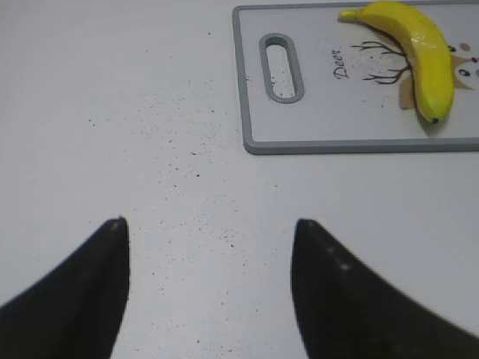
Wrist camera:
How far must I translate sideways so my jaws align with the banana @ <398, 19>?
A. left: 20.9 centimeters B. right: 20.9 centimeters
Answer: B
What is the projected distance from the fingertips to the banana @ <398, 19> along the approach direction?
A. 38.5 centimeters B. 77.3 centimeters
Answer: A
